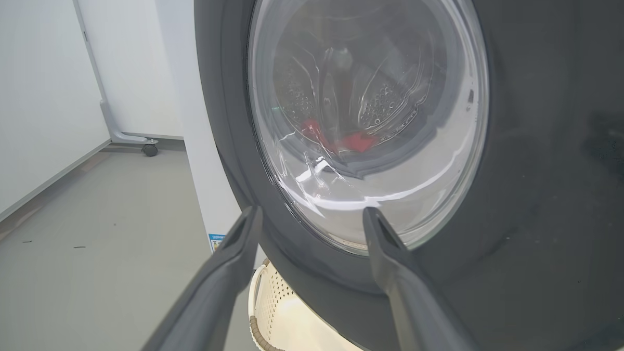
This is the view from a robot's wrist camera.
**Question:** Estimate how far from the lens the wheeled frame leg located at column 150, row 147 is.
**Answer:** 96.7 cm

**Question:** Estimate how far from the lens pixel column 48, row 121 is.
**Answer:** 73.1 cm

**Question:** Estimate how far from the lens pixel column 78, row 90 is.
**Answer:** 80.1 cm

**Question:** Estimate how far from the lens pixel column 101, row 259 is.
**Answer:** 58.0 cm

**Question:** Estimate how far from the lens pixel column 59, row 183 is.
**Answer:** 80.9 cm

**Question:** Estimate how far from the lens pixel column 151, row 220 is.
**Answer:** 70.1 cm

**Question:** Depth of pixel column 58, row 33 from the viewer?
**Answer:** 69.7 cm

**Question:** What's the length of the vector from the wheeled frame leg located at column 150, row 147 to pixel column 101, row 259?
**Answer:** 50.5 cm

